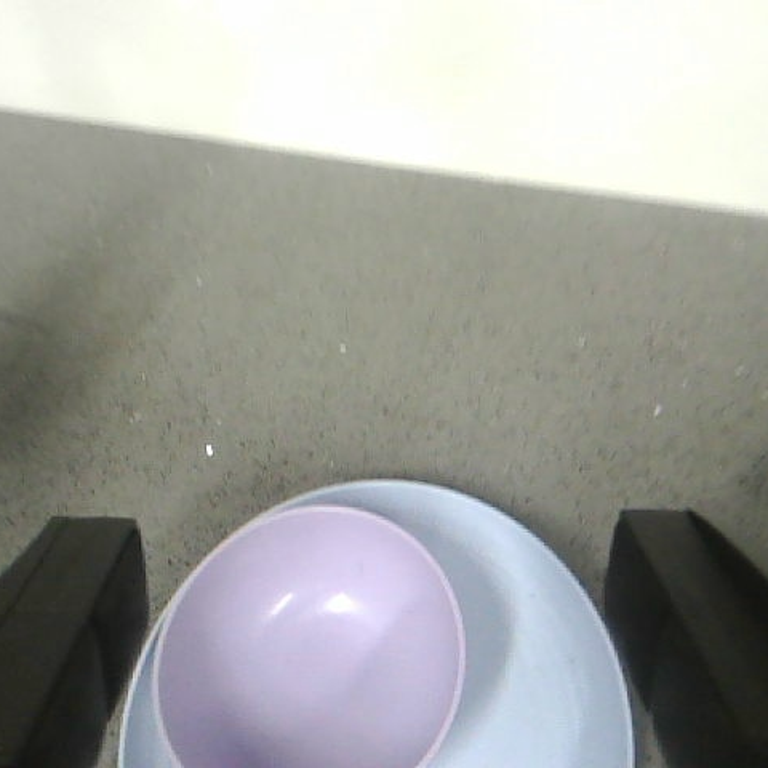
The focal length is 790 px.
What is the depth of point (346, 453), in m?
0.468
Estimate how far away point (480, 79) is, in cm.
54.5
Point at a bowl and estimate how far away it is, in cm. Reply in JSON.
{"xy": [314, 636], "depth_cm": 38.7}
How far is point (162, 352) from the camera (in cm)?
53.6
